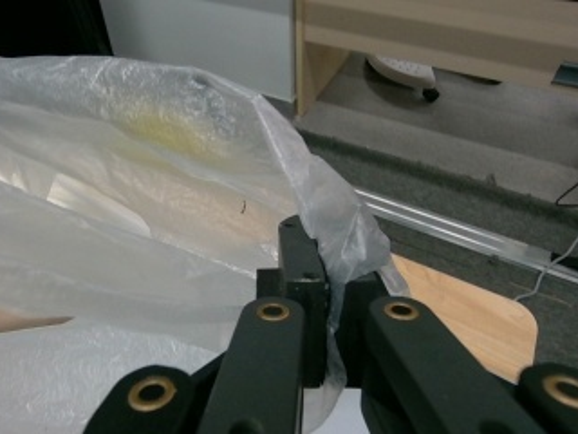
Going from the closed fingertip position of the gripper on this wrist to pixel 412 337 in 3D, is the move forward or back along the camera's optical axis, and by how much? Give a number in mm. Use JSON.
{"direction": "back", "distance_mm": 50}

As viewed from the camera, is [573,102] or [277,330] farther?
[573,102]

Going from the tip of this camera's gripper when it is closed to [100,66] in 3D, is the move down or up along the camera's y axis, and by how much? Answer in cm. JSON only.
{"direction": "up", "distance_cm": 7.5}

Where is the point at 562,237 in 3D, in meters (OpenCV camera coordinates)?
(0.812, 0.062, 1.195)

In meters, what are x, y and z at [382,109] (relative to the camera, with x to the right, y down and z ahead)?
(0.381, -0.443, 1.633)

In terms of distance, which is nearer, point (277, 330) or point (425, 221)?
point (277, 330)

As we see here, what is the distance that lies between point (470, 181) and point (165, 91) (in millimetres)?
1361

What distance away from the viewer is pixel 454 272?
1152 mm

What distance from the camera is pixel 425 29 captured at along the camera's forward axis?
119.1 cm

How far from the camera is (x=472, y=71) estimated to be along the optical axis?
3.975 feet

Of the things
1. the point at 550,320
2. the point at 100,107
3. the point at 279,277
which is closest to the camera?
the point at 279,277

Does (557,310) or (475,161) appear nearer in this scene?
(557,310)

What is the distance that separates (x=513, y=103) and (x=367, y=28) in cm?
77.0

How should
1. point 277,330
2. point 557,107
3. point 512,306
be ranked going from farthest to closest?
point 557,107, point 512,306, point 277,330

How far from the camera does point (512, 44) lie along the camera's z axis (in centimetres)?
111.4

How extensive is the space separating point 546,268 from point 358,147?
0.712 metres

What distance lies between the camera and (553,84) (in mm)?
1136

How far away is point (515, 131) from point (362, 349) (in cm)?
170.6

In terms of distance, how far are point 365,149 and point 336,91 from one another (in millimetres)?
395

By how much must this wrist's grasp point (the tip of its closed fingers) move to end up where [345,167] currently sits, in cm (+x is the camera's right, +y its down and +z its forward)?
(19.8, -18.4, 130.3)

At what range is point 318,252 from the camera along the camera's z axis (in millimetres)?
92

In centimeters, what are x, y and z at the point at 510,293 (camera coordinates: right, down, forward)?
(60.8, 21.2, 110.3)

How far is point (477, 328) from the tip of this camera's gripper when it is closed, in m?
0.367

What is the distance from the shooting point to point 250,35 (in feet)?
4.670

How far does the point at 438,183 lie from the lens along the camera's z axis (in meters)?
1.354

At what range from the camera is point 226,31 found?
144.9 cm

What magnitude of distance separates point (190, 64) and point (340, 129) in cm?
68.7
